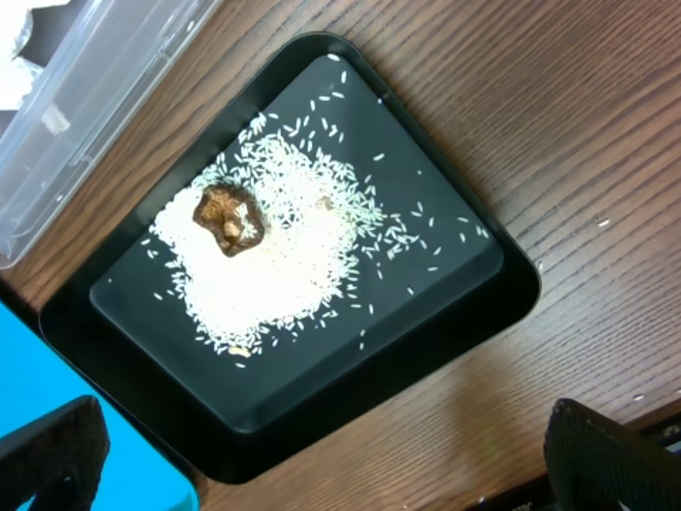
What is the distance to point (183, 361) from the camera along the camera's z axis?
341 millimetres

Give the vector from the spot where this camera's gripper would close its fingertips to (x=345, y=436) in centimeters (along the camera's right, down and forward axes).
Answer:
(0.7, 10.6, 26.3)

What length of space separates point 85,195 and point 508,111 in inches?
10.46

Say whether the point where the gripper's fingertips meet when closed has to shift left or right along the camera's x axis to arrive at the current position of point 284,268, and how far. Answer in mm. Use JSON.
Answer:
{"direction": "left", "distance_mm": 33}

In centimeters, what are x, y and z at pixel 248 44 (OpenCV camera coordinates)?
(-5.0, -11.5, 24.9)

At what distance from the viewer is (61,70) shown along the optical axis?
0.165m

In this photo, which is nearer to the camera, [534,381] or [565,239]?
[565,239]

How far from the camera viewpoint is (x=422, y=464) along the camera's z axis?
1.181ft

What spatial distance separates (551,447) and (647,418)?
28.8 cm

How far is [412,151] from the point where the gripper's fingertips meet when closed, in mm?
195

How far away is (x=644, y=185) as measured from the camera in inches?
10.15

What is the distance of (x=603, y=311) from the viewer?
0.955 feet

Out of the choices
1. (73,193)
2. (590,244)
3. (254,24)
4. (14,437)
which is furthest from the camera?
(73,193)

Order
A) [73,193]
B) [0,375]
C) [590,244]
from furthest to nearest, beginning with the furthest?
[0,375], [73,193], [590,244]

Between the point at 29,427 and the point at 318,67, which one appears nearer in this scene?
the point at 29,427

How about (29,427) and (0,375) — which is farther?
(0,375)

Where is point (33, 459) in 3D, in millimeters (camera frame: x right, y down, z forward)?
(-49, 32, 71)

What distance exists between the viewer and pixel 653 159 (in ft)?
0.826

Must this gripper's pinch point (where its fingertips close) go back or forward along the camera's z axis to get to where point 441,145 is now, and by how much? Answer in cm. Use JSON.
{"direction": "forward", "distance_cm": 16.6}

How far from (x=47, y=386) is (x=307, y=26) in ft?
1.126

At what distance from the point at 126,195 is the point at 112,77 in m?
0.078

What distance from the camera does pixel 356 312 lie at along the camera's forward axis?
0.306 m

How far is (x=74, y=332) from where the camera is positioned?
1.022ft

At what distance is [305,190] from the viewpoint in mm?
275

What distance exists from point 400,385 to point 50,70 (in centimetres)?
24.2

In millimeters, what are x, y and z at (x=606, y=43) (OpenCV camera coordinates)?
(132, -106, 232)

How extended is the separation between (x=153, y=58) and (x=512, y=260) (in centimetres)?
23.4
